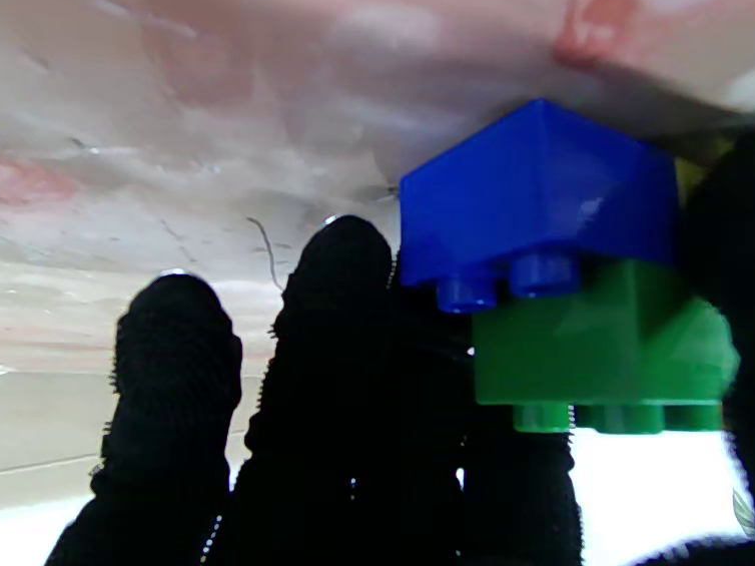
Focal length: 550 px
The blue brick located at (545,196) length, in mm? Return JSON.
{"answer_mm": 41}
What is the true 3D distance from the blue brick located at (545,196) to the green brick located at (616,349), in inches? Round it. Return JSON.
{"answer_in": 1}
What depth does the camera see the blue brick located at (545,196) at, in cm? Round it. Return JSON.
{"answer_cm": 7}
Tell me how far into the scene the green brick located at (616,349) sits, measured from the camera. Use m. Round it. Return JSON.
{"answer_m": 0.07}
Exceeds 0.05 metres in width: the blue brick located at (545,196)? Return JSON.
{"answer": false}
